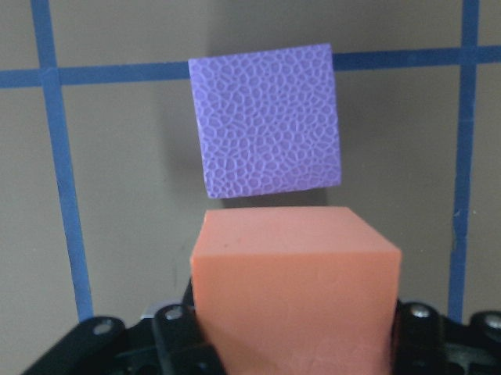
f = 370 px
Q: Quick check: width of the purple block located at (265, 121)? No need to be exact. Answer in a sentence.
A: Edge to edge, the purple block located at (265, 121) spans 0.06 meters.
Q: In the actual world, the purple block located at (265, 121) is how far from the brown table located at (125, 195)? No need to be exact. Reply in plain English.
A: Straight-line distance, the purple block located at (265, 121) to the brown table: 0.11 meters.
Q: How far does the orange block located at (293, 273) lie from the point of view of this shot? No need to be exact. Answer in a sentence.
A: The camera sees the orange block located at (293, 273) at a depth of 0.11 meters.
